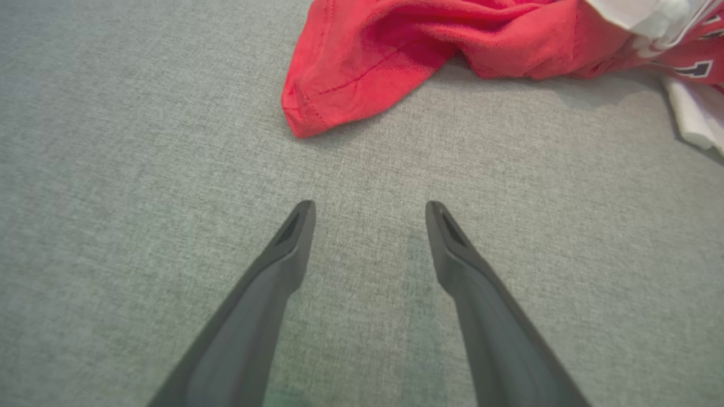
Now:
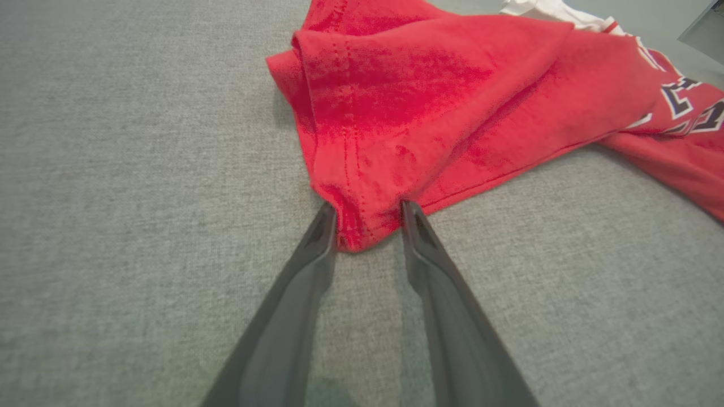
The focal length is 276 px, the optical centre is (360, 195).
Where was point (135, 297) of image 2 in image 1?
[447, 95]
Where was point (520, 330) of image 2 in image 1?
[655, 197]
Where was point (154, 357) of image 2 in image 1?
[459, 121]
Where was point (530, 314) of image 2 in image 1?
[662, 193]
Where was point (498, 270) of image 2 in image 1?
[645, 166]
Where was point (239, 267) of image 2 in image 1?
[498, 104]
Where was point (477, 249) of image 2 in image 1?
[634, 152]
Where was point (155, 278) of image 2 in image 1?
[456, 92]
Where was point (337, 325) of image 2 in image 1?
[551, 147]
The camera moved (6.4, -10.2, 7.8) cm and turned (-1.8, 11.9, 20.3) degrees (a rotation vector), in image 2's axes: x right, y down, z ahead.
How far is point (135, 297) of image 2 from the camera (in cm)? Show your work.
Match in image 1: (447, 95)
Lens distortion: too large to triangulate
Estimated depth ≈ 8.3 cm
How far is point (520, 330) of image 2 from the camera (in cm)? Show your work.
Match in image 1: (655, 197)
Lens distortion: too large to triangulate
Estimated depth ≈ 9.4 cm
